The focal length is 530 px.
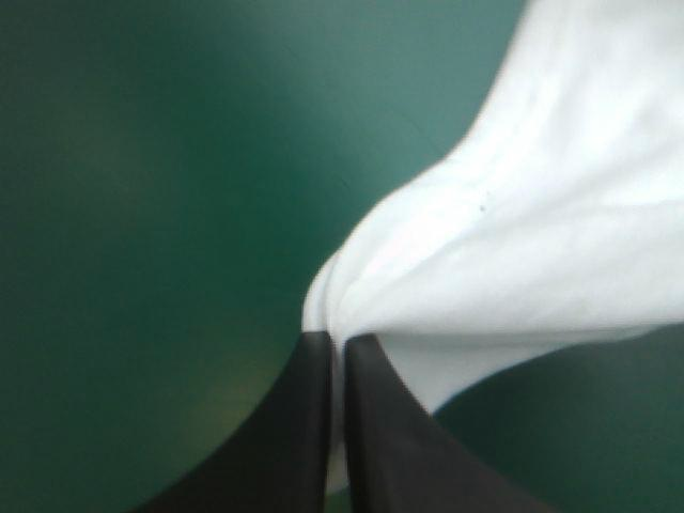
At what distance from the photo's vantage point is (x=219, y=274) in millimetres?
194

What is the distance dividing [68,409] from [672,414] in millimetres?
211

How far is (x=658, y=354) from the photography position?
0.544 ft

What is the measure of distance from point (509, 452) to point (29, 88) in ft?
0.73

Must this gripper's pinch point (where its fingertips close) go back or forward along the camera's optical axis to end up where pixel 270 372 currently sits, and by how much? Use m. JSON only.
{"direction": "forward", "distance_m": 0.069}

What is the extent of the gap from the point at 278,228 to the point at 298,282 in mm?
21

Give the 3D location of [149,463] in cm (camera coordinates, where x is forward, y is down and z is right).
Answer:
(19.9, 8.7, -7.0)

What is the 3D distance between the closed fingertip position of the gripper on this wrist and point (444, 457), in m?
0.05

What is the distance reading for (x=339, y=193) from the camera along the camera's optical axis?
0.607ft

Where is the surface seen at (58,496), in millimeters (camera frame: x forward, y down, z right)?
(207, 103, -108)

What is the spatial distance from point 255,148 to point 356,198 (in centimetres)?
4.2

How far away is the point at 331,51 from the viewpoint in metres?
0.19

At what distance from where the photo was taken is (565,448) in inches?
6.70

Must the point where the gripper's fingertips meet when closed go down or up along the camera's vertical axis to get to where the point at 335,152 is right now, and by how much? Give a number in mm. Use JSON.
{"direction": "up", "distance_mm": 59}

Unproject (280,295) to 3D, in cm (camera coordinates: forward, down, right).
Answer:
(18.9, 2.3, -2.0)

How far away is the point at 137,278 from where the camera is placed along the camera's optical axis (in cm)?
20.1

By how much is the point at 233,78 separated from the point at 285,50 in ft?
0.07

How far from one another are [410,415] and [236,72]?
0.492ft

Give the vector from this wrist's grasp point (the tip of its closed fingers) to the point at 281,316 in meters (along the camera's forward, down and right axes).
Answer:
(0.068, -0.001, -0.021)

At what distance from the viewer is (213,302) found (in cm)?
19.4

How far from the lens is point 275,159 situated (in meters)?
0.19

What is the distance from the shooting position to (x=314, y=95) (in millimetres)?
188
